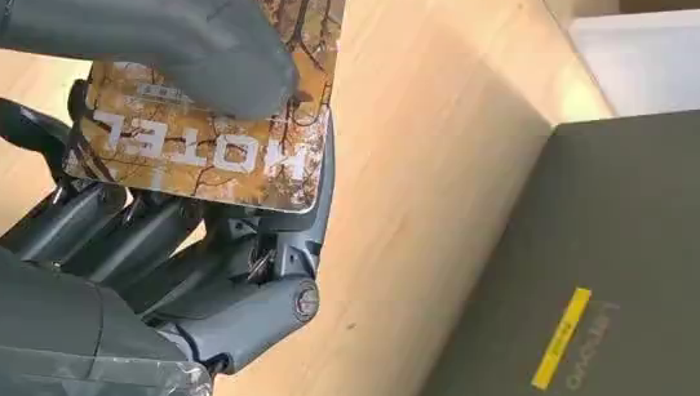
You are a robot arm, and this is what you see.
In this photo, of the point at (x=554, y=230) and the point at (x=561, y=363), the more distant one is the point at (x=554, y=230).
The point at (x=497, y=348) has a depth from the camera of 0.463 meters.
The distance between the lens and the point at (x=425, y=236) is 0.473 meters.
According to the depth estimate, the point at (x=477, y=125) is 0.492 meters from the camera.
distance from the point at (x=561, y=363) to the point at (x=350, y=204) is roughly 0.180 meters
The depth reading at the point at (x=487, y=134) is 0.504 meters.
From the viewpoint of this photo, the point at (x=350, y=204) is 0.403 meters away.
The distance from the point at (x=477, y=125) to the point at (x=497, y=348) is 0.184 meters.
